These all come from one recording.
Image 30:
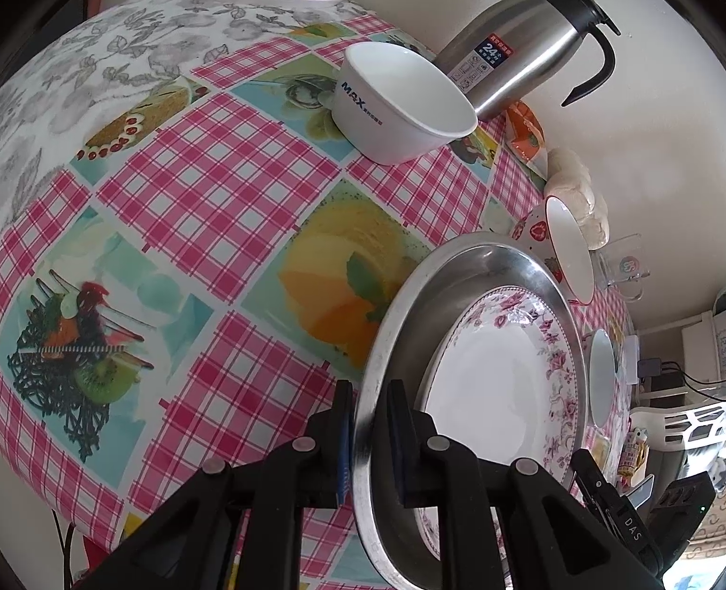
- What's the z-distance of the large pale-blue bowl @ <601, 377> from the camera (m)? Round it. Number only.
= 0.26
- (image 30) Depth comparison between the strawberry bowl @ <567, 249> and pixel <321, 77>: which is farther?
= strawberry bowl @ <567, 249>
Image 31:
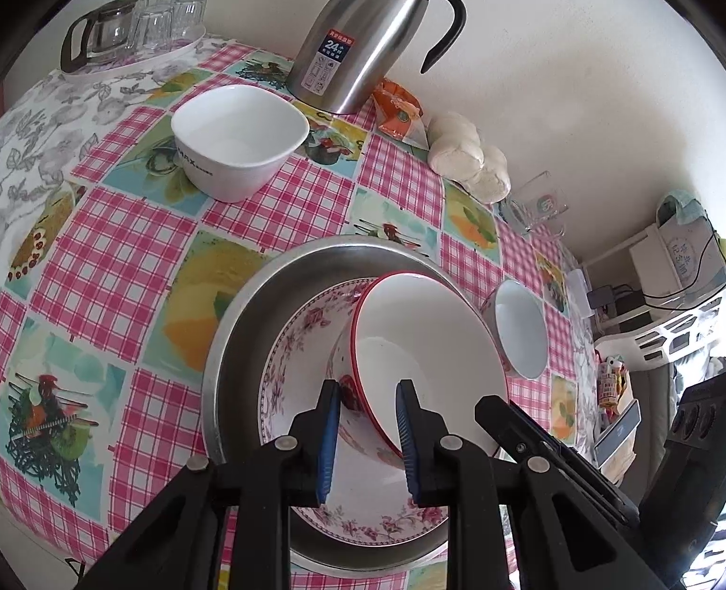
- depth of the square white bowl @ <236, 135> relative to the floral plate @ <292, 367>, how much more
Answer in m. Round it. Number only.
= 0.09
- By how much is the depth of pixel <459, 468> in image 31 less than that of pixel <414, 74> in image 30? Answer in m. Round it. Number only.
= 0.14
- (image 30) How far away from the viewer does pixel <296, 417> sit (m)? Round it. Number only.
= 0.14
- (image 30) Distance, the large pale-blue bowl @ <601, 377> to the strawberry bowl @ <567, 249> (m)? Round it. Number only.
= 0.17
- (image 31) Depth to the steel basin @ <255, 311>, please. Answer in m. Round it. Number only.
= 0.15
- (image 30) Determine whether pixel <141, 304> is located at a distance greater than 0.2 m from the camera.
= no
